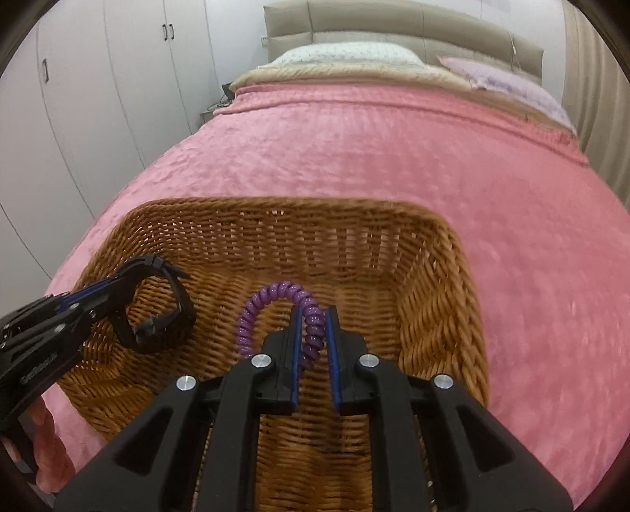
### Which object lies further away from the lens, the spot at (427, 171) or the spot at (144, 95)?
the spot at (144, 95)

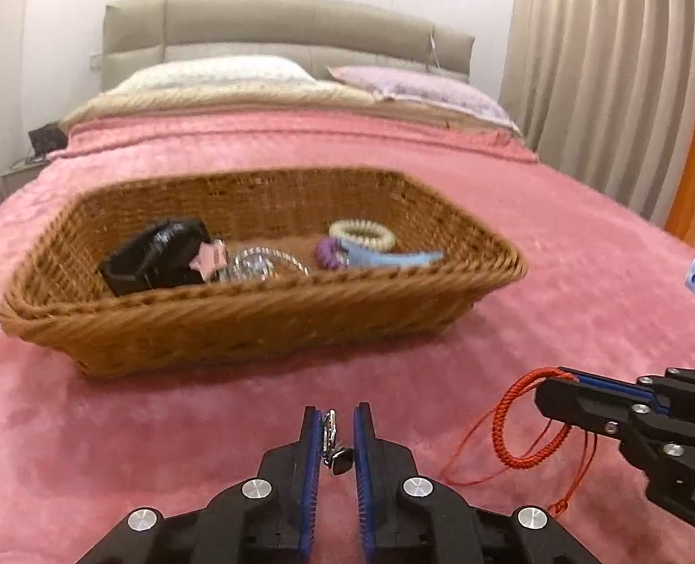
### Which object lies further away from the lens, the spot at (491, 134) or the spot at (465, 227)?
the spot at (491, 134)

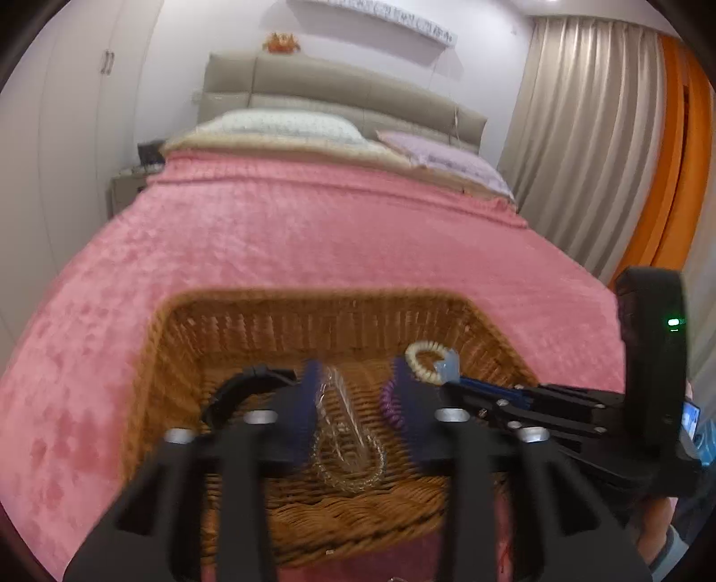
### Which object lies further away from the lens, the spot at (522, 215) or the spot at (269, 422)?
the spot at (522, 215)

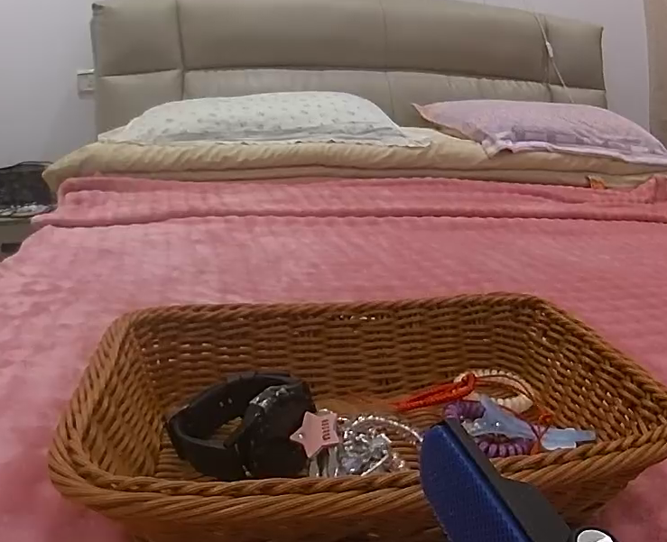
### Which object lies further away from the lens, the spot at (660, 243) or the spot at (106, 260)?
the spot at (660, 243)

